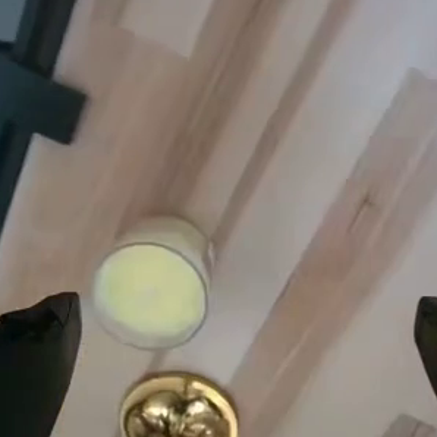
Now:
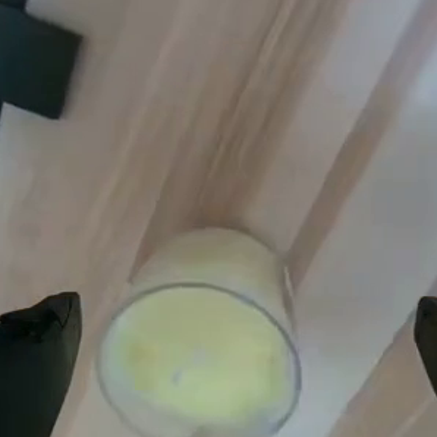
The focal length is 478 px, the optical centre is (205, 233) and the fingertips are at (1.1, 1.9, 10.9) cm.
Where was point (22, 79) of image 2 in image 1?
[48, 120]
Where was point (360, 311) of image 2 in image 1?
[258, 272]
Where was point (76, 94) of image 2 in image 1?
[81, 130]
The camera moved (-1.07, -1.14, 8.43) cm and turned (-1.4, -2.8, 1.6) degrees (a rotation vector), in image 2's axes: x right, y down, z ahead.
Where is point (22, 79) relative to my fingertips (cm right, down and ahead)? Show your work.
In image 1: (48, 120)
Lens distortion: small
Without the rotation = (48, 120) rotated by (1.4, 2.8, -1.6) degrees = (69, 113)
Parallax in x = 69 - 22 = 47 px
Pixels from centre = 69 - 205 = -136 px
Depth = (focal length * move right - pixels from centre * move ahead) / parallax = (478 * (-1.07) - (-136) * 8.43) / 47 = (-511.46 - (-1146.48)) / 47 = 635.02 / 47 = 13.5 cm
Right of the camera = (x - centre x) * depth / focal length = (22 - 205) * 13.5 / 478 = -5.2 cm
Down from the camera = (y - centre y) * depth / focal length = (79 - 233) * 13.5 / 478 = -4.3 cm
From the fingertips = (right, down, depth) - fingertips = (-5.2, -4.3, 13.5) - (1.1, 1.9, 10.9) = (-6.3, -6.2, 2.6) cm
Between the fingers? no
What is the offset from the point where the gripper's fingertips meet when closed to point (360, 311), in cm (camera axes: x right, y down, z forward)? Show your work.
In image 1: (258, 272)
Lens distortion: small
Without the rotation = (258, 272) rotated by (1.4, 2.8, -1.6) degrees = (283, 259)
Parallax in x = 283 - 360 = -77 px
Pixels from centre = 283 - 205 = 78 px
Depth = (focal length * move right - pixels from centre * move ahead) / parallax = (478 * (-1.07) - 78 * 8.43) / (-77) = (-511.46 - 657.54) / (-77) = -1169 / (-77) = 15.2 cm
Right of the camera = (x - centre x) * depth / focal length = (360 - 205) * 15.2 / 478 = 4.9 cm
Down from the camera = (y - centre y) * depth / focal length = (311 - 233) * 15.2 / 478 = 2.5 cm
From the fingertips = (right, down, depth) - fingertips = (4.9, 2.5, 15.2) - (1.1, 1.9, 10.9) = (3.8, 0.6, 4.3) cm
Between the fingers? no
